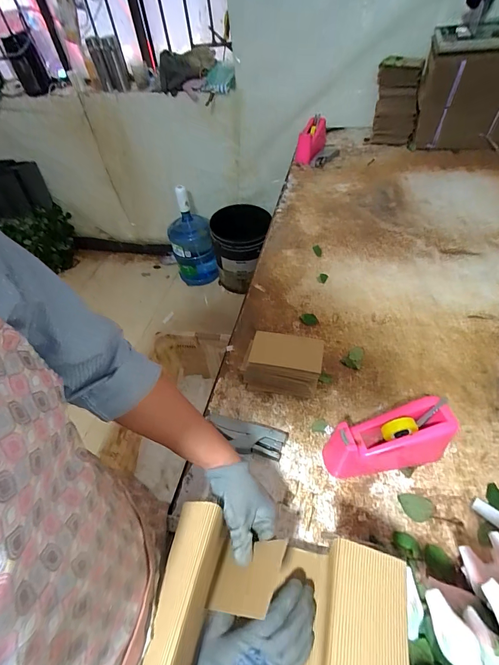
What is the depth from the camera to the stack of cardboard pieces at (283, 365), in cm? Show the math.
Edge pixels: (244, 358), (321, 372)
Physical size across the view: about 15.6 cm
Size in pixels = sqrt((321 - 244)^2 + (372 - 358)^2) = 78 px
Focal length: about 340 px
Distance = focal length * physical size / size in pixels = 340 * 15.6 / 78 = 68.0 cm
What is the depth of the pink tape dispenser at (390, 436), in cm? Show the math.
Edge pixels: (323, 461), (457, 419)
Physical size across the view: about 23.5 cm
Size in pixels = sqrt((457 - 323)^2 + (461 - 419)^2) = 140 px
Distance = focal length * physical size / size in pixels = 340 * 23.5 / 140 = 57.1 cm
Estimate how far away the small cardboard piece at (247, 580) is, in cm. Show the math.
Edge pixels: (259, 541), (236, 616)
Physical size across the view: about 9.9 cm
Size in pixels = sqrt((259 - 236)^2 + (616 - 541)^2) = 78 px
Distance = focal length * physical size / size in pixels = 340 * 9.9 / 78 = 43.2 cm
